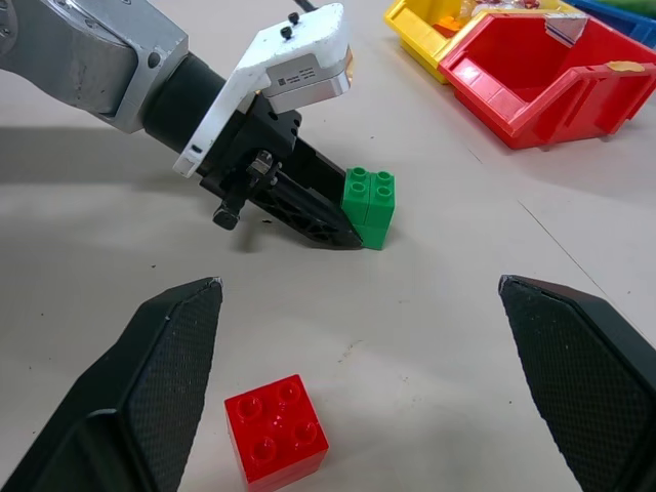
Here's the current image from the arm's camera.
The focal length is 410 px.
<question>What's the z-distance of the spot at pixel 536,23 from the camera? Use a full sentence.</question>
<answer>The z-distance from the camera to the spot at pixel 536,23 is 40.9 centimeters.</answer>
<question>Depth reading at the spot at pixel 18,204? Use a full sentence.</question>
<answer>The spot at pixel 18,204 lies at roughly 22.9 centimeters from the camera.</answer>
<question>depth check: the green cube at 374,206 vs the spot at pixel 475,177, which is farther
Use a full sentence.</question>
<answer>Of the green cube at 374,206 and the spot at pixel 475,177, the more remote from the camera is the spot at pixel 475,177.</answer>
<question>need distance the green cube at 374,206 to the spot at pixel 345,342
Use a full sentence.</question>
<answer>Between the green cube at 374,206 and the spot at pixel 345,342, the distance is 7.6 centimeters.</answer>
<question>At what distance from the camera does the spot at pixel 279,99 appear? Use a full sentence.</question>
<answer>The spot at pixel 279,99 has a depth from the camera of 19.6 centimeters.</answer>
